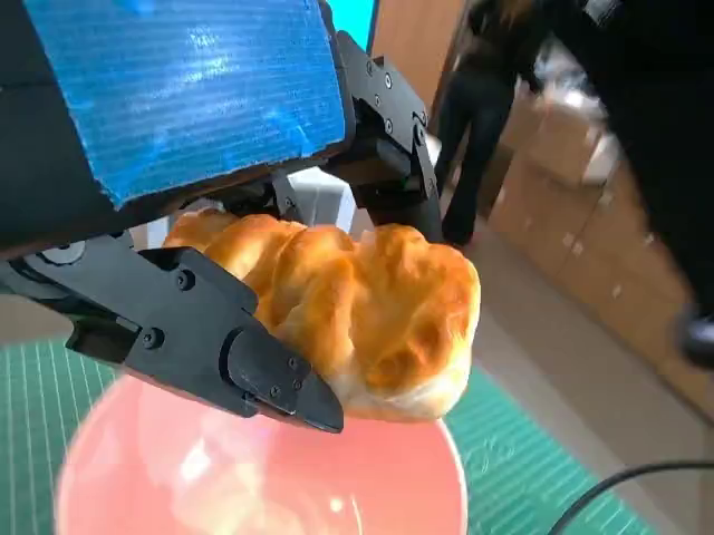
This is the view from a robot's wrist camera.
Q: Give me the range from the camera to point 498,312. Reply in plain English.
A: Maybe 197.9 cm.
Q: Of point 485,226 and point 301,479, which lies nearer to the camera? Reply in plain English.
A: Point 301,479 is in front.
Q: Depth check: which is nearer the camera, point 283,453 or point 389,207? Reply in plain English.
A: The nearer one is point 389,207.
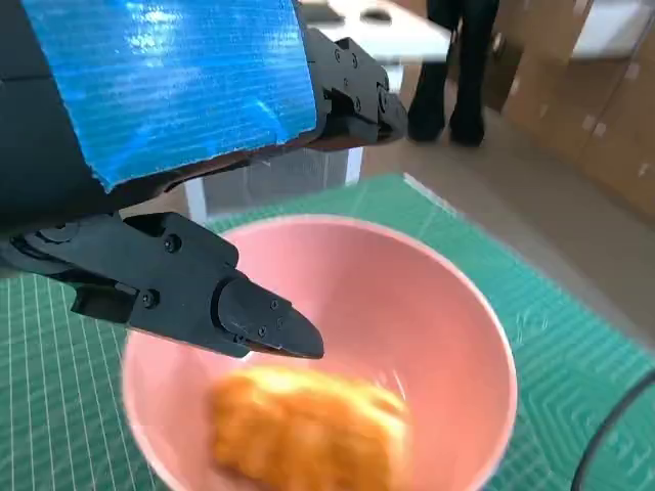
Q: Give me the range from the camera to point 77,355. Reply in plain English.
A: Maybe 29.5 cm.
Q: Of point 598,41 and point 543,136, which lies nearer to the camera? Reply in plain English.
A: Point 598,41 is in front.
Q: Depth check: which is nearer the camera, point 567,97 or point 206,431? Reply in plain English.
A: The nearer one is point 206,431.
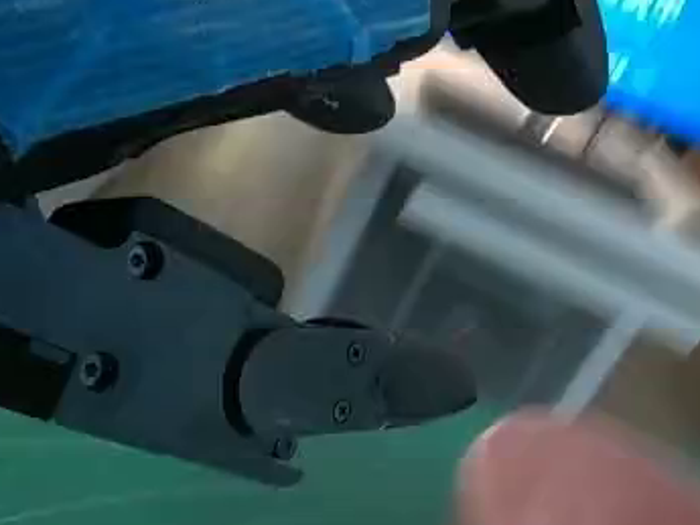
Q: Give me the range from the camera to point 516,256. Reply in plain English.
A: Maybe 104.4 cm.
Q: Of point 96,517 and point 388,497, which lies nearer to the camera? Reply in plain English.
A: Point 96,517 is in front.
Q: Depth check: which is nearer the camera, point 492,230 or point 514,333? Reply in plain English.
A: The nearer one is point 492,230.
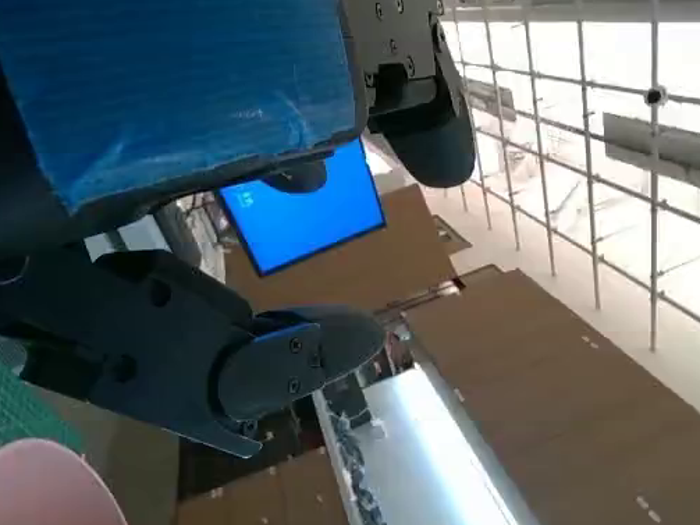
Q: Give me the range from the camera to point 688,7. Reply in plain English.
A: Maybe 267.6 cm.
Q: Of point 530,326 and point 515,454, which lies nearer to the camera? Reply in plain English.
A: Point 515,454 is in front.
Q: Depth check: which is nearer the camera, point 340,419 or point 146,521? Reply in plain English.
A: The nearer one is point 146,521.
